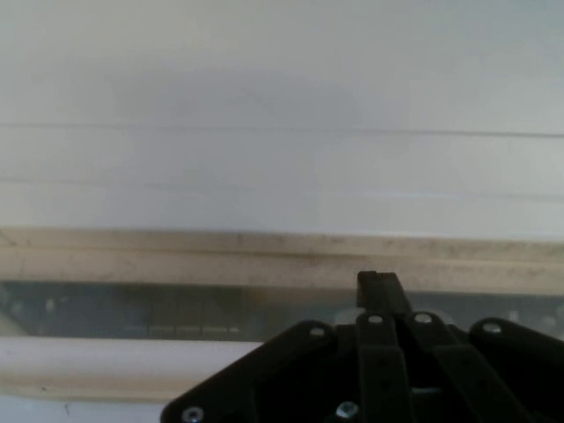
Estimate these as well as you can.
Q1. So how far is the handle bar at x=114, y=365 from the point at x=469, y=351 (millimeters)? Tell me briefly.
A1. The distance is about 143mm.

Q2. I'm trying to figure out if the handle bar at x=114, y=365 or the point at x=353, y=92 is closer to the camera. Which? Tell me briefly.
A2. Looks like the handle bar at x=114, y=365.

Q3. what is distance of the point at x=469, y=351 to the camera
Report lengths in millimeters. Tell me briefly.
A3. That's 115mm.

